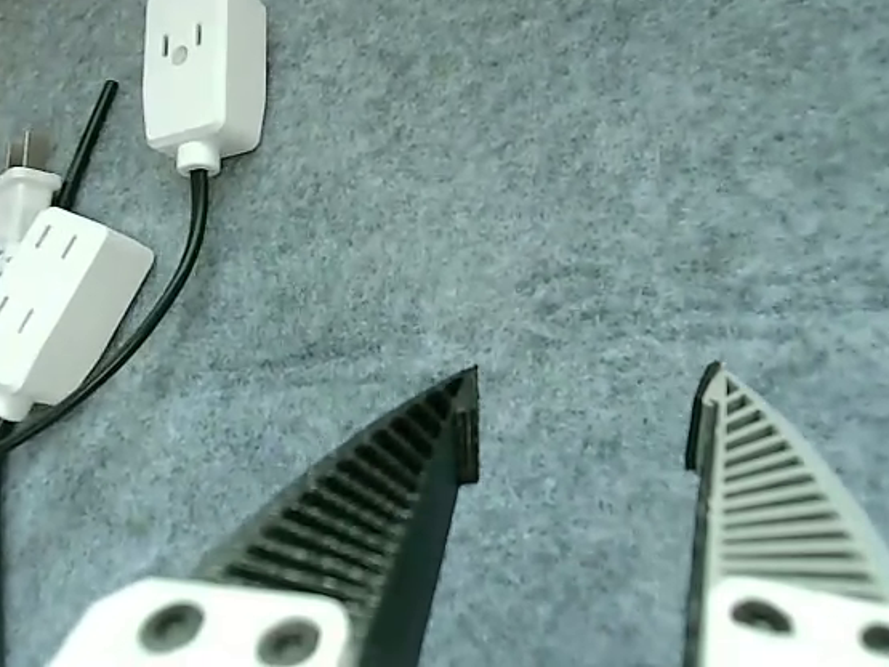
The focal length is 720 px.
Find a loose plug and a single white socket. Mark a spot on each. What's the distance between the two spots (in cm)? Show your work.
Loose plug: pixel (21, 188), depth ≈ 21.5 cm
Single white socket: pixel (204, 60), depth ≈ 19.8 cm
Offset in the image plane ≈ 6.9 cm
Depth offset = 21.5 − 19.8 = 1.7 cm
Straight-line distance = √(offset in the image plane² + depth offset²) = √(6.9² + 1.7²) = 7.1 cm
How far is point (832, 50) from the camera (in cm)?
16.2
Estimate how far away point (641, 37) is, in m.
0.178
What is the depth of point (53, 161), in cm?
23.3
